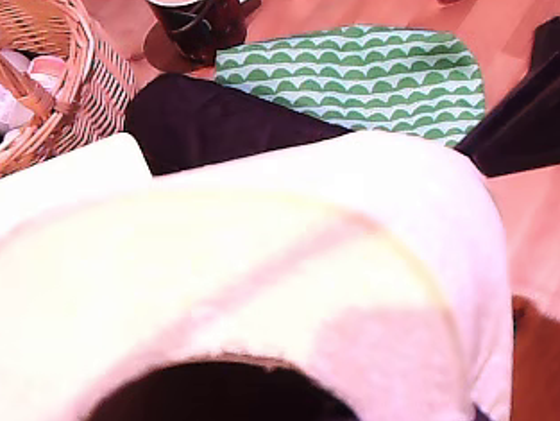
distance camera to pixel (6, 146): 60.3 centimetres
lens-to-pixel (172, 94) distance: 67.1 centimetres
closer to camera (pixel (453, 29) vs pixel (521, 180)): Pixel (521, 180)
